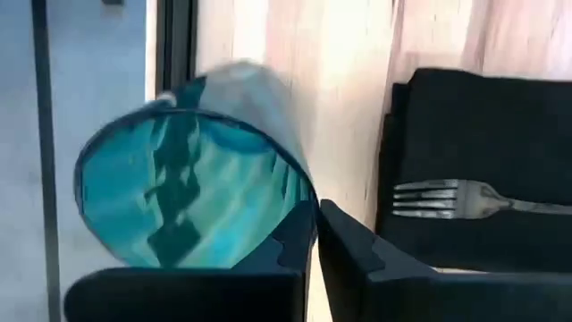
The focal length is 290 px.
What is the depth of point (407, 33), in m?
0.182
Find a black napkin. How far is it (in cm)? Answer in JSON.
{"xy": [479, 129], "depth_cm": 17.6}
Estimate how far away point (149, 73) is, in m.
0.212
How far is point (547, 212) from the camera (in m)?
0.175
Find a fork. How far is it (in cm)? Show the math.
Pixel: (451, 198)
Endpoints: (482, 182), (482, 217)
Size in pixels = 217 − 182 = 35 px
Physical size ≈ 2.3 cm
Depth = focal length × physical size / size in pixels = 290 × 2.3 / 35 = 19.1 cm
